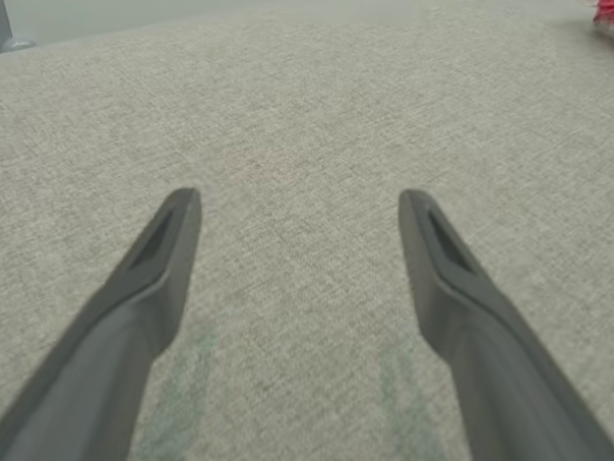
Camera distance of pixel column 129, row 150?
I'd say 17.8 centimetres.
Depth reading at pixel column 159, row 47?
26.0 centimetres from the camera.
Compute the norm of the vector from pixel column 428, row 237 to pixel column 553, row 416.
Roughly 3.4 centimetres in a straight line.
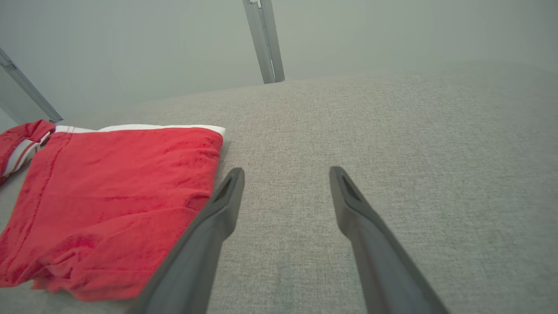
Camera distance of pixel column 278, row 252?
I'd say 15.4 centimetres.
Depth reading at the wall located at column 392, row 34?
57.6 centimetres from the camera.
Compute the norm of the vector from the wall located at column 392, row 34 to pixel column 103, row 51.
Roughly 91.3 centimetres in a straight line.
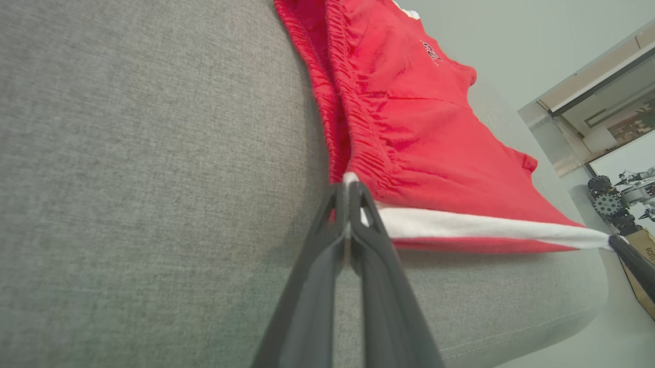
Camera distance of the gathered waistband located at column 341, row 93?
I'd say 18.1 centimetres.
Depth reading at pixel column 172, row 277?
10.7 centimetres from the camera.
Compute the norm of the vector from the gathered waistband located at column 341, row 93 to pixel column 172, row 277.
Roughly 13.6 centimetres in a straight line.
